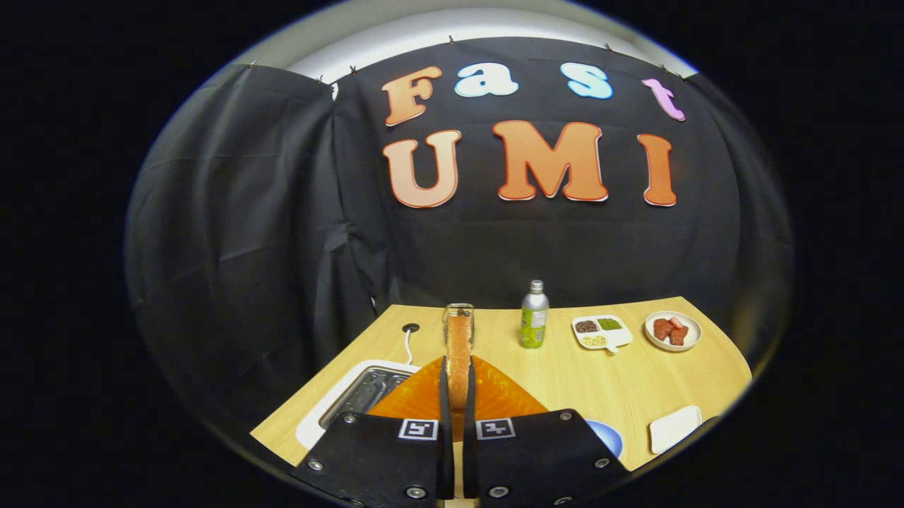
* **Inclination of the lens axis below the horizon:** 15 degrees
